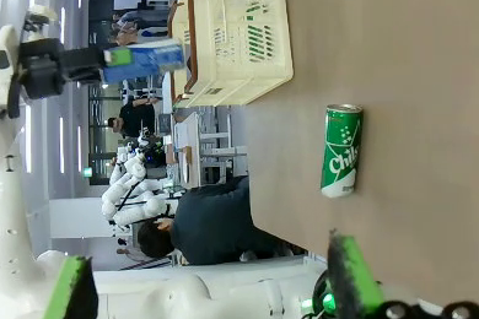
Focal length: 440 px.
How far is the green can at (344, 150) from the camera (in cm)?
64.8
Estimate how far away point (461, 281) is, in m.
0.412
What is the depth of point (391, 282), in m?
0.552
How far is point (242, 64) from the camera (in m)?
0.853
